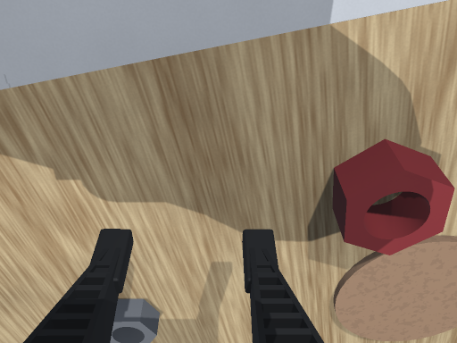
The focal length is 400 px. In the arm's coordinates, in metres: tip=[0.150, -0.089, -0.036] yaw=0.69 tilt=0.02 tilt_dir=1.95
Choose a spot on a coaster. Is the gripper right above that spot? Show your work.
Coaster: at (402, 292)
Where the gripper would land: (192, 174)
Gap right in the picture ≈ 0.106 m
Gap up in the picture ≈ -0.074 m
Picture right, in the arm's axes = (cos(yaw), sin(yaw)) = (cos(0.69), sin(0.69)) = (0.771, 0.637)
Picture up, in the arm's axes = (-sin(yaw), cos(yaw)) = (-0.637, 0.771)
Move = gap right × picture right + gap up × picture up = 0.106 × (0.771, 0.637) + (-0.074) × (-0.637, 0.771) = (0.129, 0.010) m
Goal = tip + move = (0.150, -0.089) + (0.129, 0.010) = (0.279, -0.079) m
Distance to move = √(0.129² + 0.010²) = 0.129 m
Lined up (within 0.02 m)? 0.129 ≥ 0.02, so no
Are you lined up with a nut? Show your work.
Nut: at (398, 213)
Where the gripper would land: (192, 174)
Gap right in the picture ≈ 0.086 m
Gap up in the picture ≈ -0.014 m
Picture right, in the arm's axes = (cos(yaw), sin(yaw)) = (cos(0.69), sin(0.69)) = (0.771, 0.637)
Picture up, in the arm's axes = (-sin(yaw), cos(yaw)) = (-0.637, 0.771)
Move = gap right × picture right + gap up × picture up = 0.086 × (0.771, 0.637) + (-0.014) × (-0.637, 0.771) = (0.075, 0.044) m
Goal = tip + move = (0.150, -0.089) + (0.075, 0.044) = (0.225, -0.045) m
Distance to move = √(0.075² + 0.044²) = 0.087 m
Lined up (within 0.02 m)? 0.087 ≥ 0.02, so no
